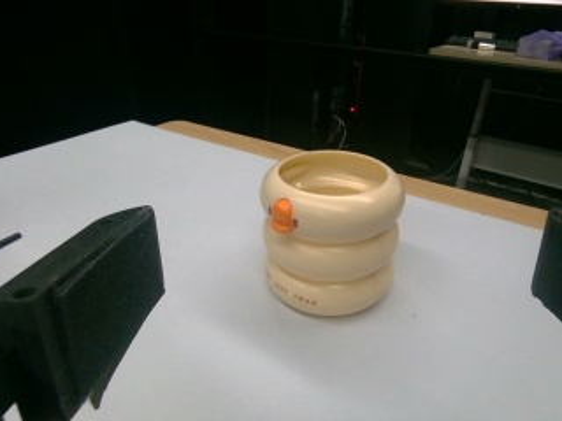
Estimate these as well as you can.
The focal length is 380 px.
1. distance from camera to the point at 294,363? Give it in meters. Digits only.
0.247
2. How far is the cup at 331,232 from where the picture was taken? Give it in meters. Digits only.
0.237
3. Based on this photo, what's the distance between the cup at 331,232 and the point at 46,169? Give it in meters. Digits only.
0.447
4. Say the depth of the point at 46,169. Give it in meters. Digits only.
0.524
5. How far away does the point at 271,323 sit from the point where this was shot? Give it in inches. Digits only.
10.9
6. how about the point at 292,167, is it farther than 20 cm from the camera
Yes
